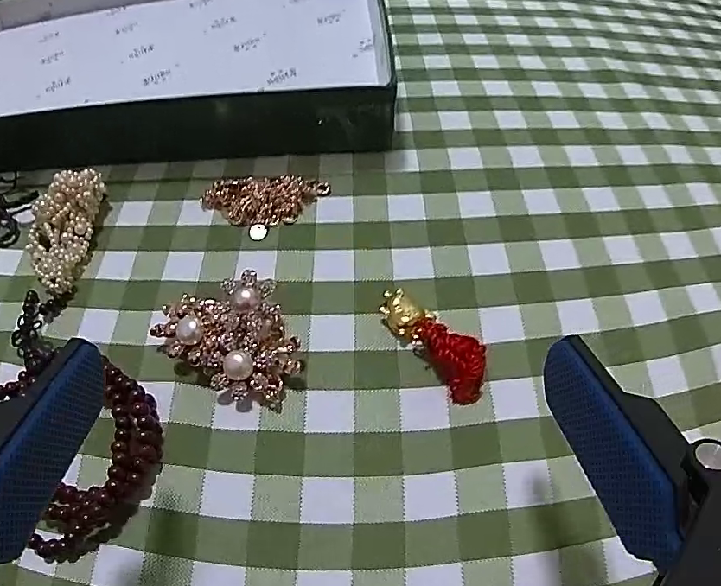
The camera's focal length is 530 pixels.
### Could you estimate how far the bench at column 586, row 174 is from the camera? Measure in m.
0.223

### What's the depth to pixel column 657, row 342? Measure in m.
0.171

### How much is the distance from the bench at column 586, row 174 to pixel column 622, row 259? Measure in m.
0.050

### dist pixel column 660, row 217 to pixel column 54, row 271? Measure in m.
0.255

